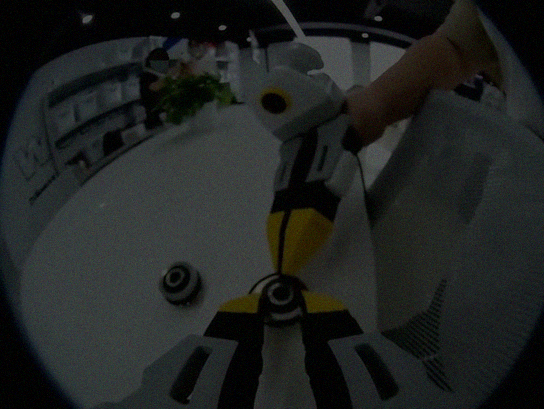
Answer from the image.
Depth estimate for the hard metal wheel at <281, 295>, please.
Around 123 millimetres.

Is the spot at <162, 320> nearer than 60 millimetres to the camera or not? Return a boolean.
false

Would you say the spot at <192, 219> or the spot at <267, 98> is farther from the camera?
The spot at <192, 219> sits farther back.

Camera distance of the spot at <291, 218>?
Roughly 128 millimetres.

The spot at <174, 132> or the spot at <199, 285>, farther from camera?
My answer is the spot at <174, 132>.

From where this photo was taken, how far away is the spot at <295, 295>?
Close to 120 millimetres.

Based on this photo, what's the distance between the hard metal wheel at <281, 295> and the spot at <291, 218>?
My estimate is 57 millimetres.

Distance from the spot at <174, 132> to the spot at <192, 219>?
Roughly 938 millimetres in a straight line.

